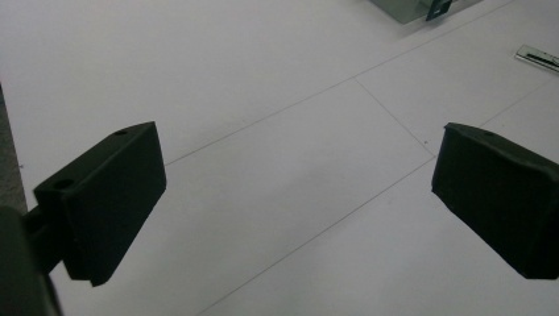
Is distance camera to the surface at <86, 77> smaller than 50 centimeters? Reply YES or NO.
YES
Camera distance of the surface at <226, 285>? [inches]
Close to 6.2 inches.
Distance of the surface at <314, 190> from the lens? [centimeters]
Approximately 19.0 centimeters.
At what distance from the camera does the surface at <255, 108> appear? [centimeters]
Estimated at 22.1 centimeters.
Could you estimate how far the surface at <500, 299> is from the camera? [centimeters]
I'd say 16.1 centimeters.
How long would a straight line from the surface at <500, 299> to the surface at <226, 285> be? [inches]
Estimated: 6.1 inches.
